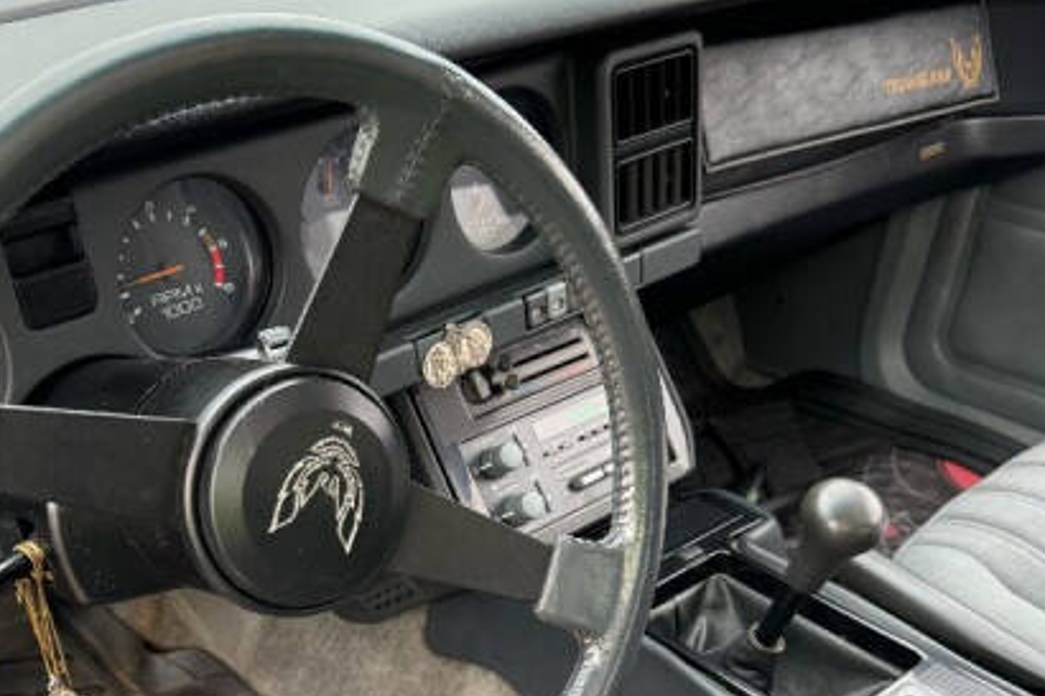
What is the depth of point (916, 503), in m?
2.48
